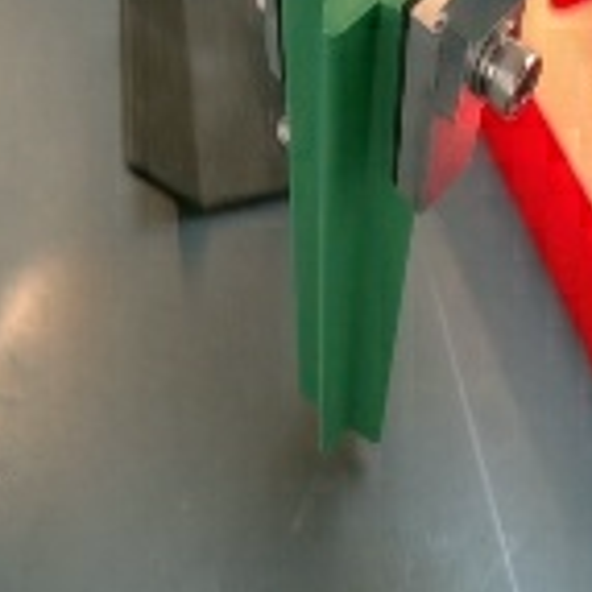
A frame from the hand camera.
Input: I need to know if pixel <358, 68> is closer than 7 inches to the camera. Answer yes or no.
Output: Yes
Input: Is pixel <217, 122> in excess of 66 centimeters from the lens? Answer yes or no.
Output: No
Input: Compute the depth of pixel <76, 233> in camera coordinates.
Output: 31.2 centimeters
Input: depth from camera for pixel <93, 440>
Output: 27.1 centimeters
